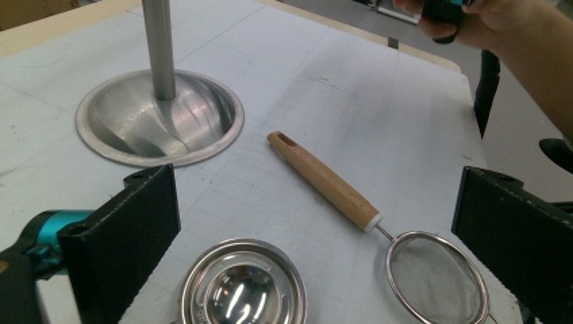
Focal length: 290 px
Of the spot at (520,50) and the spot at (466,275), the spot at (466,275) is lower.
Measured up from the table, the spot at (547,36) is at 11.9 centimeters.
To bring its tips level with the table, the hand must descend 10.7 centimeters.
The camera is 18.9 centimeters above the table.
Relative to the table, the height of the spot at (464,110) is 0.0 centimeters.
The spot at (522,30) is 11.9 centimeters above the table.
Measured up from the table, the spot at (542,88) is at 7.2 centimeters.
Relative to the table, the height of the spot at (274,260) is 1.5 centimeters.
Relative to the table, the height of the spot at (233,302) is 1.6 centimeters.
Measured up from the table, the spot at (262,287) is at 1.5 centimeters.
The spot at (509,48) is 10.0 centimeters above the table.
